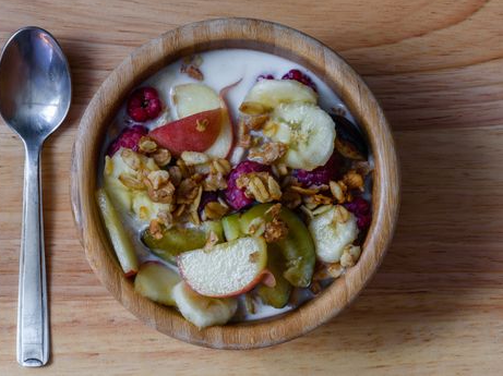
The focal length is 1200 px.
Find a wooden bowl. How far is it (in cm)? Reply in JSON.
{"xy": [254, 41], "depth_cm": 53.3}
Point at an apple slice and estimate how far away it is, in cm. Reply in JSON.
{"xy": [226, 267], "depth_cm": 51.9}
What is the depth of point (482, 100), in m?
0.59
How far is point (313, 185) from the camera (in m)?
0.53
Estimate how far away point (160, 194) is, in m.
0.52
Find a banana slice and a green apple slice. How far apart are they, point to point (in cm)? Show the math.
Banana slice: at (275, 95), depth ≈ 52.7 cm
Green apple slice: at (118, 234), depth ≈ 53.2 cm
Offset across the image ≈ 9.3 cm
Depth offset = 53.2 - 52.7 = 0.5 cm
Total distance = √(offset across the image² + depth offset²) = √(9.3² + 0.5²) = 9.3 cm
